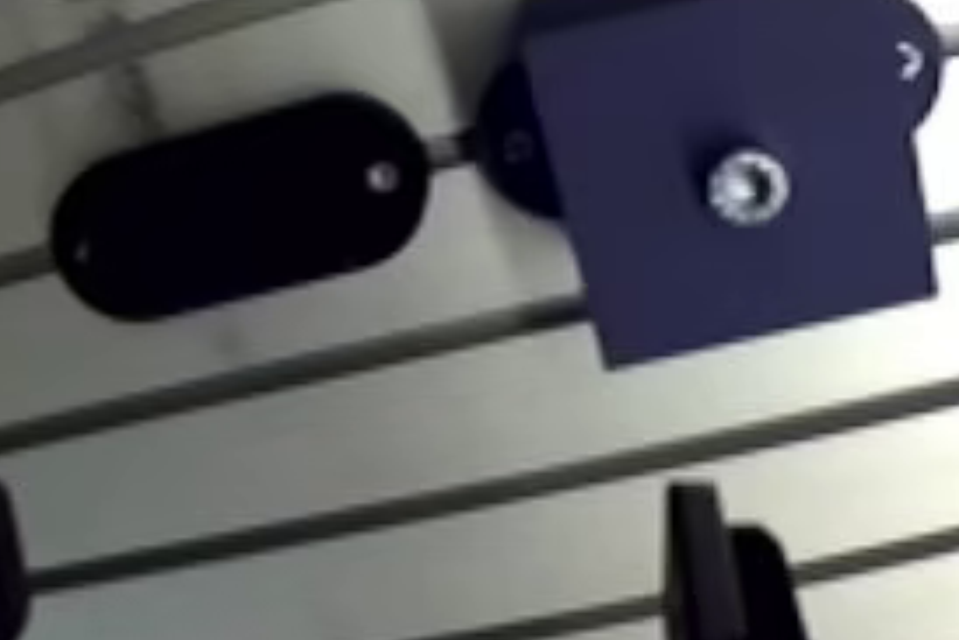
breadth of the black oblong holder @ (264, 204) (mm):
43
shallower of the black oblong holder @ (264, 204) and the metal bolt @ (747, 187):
metal bolt
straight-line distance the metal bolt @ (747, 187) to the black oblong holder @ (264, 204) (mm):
131
